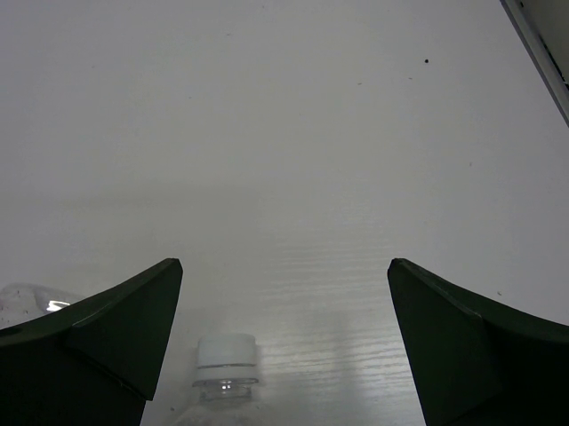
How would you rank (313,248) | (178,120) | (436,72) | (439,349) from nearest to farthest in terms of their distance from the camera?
(439,349) < (313,248) < (178,120) < (436,72)

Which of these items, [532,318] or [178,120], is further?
[178,120]

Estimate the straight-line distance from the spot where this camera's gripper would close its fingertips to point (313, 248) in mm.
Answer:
89

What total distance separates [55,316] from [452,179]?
0.853ft

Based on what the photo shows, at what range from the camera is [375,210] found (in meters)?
0.251

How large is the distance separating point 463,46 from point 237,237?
285 millimetres

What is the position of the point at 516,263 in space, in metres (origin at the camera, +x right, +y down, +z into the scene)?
(0.154, 0.031, 0.236)

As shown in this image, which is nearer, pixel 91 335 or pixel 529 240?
pixel 91 335

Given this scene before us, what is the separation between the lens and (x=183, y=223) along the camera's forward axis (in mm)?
242

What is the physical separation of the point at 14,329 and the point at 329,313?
0.167 metres

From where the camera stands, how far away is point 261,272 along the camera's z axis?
0.748ft

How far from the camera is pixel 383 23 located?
342mm

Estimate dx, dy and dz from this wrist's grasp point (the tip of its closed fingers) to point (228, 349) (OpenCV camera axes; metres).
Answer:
(-0.034, 0.055, 0.054)

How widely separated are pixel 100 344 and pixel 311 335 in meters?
0.144

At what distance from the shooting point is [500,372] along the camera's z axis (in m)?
0.072

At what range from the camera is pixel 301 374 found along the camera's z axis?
0.659 ft

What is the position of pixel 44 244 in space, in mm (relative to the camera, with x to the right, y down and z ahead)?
(-165, 18, 232)

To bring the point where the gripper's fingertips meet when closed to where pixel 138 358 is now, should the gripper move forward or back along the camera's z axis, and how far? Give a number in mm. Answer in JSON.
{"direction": "back", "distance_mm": 42}

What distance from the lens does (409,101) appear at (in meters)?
0.299

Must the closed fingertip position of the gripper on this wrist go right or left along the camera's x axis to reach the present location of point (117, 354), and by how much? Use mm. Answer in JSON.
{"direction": "left", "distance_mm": 44}

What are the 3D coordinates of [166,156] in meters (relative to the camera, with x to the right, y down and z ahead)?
(-0.095, -0.046, 0.266)

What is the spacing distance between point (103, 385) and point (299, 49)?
313 millimetres

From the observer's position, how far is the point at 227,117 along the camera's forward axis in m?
0.285

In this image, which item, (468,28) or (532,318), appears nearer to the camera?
(532,318)

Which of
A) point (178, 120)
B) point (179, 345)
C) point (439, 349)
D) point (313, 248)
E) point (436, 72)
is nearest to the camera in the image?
point (439, 349)

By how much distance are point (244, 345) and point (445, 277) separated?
13.6cm

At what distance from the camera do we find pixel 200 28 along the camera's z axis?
13.04 inches
